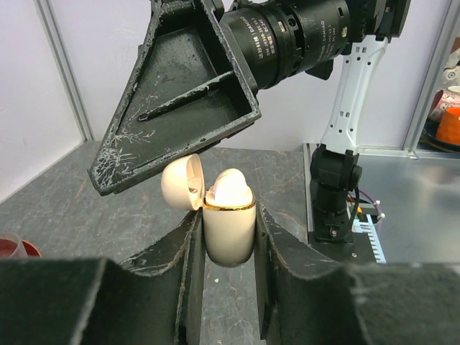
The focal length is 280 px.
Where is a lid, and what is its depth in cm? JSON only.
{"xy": [182, 177], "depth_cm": 11.1}
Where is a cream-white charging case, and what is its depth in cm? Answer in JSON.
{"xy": [228, 205], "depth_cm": 10.9}
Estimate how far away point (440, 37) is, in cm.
65.4
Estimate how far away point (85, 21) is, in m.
0.77
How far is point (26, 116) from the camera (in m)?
0.74
